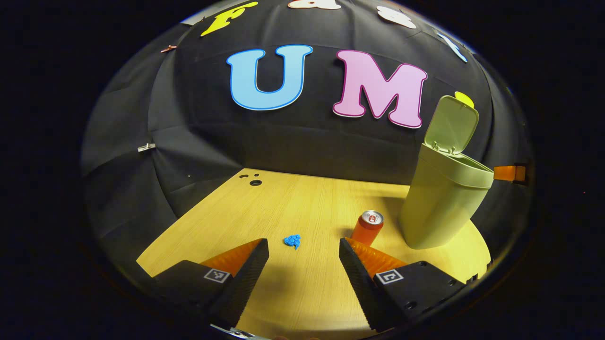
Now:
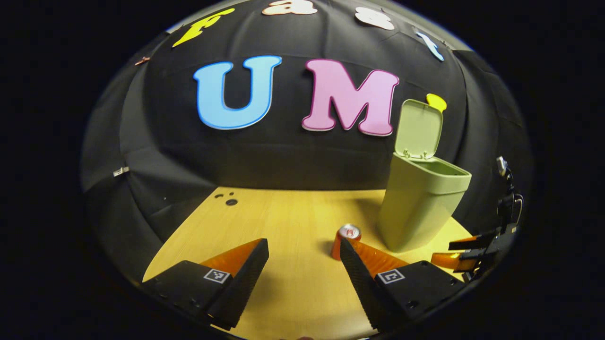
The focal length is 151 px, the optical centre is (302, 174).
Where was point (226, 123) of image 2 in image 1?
[258, 104]
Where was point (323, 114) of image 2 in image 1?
[353, 101]
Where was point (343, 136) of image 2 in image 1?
[373, 124]
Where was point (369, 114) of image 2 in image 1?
[399, 105]
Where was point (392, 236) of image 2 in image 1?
[411, 231]
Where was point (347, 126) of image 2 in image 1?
[377, 115]
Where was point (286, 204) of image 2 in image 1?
[310, 189]
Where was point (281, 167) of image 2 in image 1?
[309, 151]
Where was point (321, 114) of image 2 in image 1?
[352, 101]
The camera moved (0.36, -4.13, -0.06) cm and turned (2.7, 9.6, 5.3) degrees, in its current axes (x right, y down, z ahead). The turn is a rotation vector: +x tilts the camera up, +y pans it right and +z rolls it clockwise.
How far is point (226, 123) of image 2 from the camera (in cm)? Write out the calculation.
Match in image 1: (258, 104)
Lens distortion: too large to triangulate
Depth by eye ≈ 48.6 cm
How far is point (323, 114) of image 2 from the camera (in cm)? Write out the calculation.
Match in image 1: (353, 101)
Lens distortion: too large to triangulate
Depth by eye ≈ 49.1 cm
